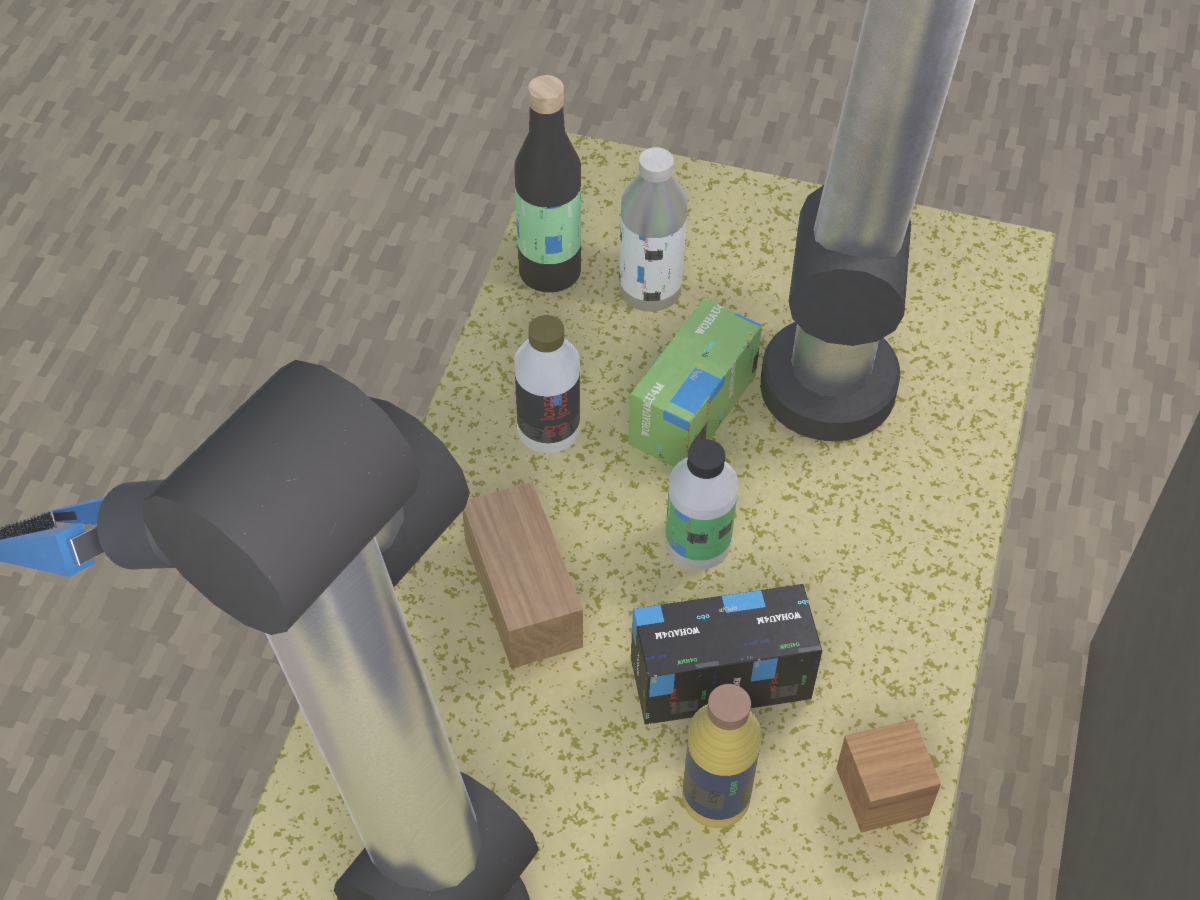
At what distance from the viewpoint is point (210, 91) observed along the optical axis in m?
2.877

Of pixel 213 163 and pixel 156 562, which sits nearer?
pixel 156 562

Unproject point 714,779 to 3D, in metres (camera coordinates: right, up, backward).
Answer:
(0.084, -0.241, -1.276)

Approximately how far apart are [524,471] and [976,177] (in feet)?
4.838

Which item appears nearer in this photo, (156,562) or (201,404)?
(156,562)

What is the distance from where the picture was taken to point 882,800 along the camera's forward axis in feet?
4.267

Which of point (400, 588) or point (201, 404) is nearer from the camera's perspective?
point (400, 588)

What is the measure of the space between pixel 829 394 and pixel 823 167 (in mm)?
1313

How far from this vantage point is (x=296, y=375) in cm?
88.7

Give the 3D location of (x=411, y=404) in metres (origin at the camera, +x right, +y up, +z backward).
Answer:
(-0.269, 0.065, -2.499)

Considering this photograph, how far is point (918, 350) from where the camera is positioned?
1.624 meters

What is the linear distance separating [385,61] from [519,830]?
6.532 ft

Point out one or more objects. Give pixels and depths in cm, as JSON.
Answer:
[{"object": "bottle", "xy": [652, 234], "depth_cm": 156.4}]

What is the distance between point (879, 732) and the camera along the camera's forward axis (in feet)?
4.363

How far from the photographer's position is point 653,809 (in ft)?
4.434

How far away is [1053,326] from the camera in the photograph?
259.5 cm

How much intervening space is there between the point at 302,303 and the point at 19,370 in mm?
417

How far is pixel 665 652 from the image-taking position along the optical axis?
134.2 centimetres
